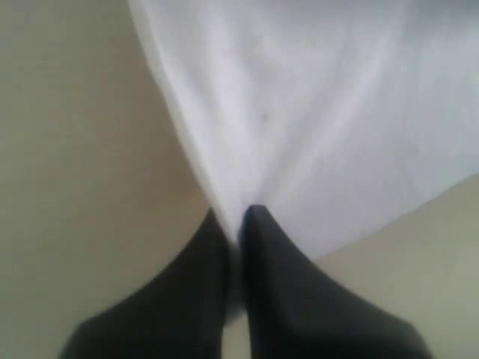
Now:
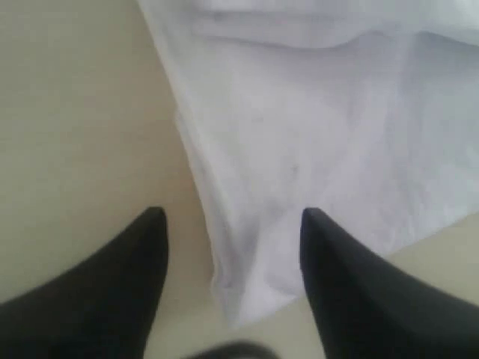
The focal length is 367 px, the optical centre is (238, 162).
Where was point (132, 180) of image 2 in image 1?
[79, 194]
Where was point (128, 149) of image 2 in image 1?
[71, 159]
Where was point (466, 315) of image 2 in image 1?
on the gripper
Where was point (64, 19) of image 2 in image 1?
out of view
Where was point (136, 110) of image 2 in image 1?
[78, 114]
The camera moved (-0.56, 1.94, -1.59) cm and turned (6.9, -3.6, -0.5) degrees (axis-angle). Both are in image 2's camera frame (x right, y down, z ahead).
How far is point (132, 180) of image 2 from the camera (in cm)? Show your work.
In image 1: (79, 194)
Lens distortion: small
Corrected for the turn = (79, 194) rotated by (-6.9, 3.6, 0.5) degrees = (103, 237)
Disparity in y = 237 - 180 = 57 px
Pixels from centre = 237 - 162 = 75 px
Depth = (focal length * move down - pixels from centre * move ahead) / disparity = (367 * 1.94 - 75 * (-1.59)) / 57 = (711.98 - (-119.25)) / 57 = 831.23 / 57 = 14.6 cm
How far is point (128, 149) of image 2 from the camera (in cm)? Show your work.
In image 1: (71, 159)
Lens distortion: small
Corrected for the turn = (71, 159) rotated by (-6.9, 3.6, 0.5) degrees = (97, 202)
Disparity in y = 202 - 149 = 53 px
Pixels from centre = 202 - 162 = 40 px
Depth = (focal length * move down - pixels from centre * move ahead) / disparity = (367 * 1.94 - 40 * (-1.59)) / 53 = (711.98 - (-63.6)) / 53 = 775.58 / 53 = 14.6 cm
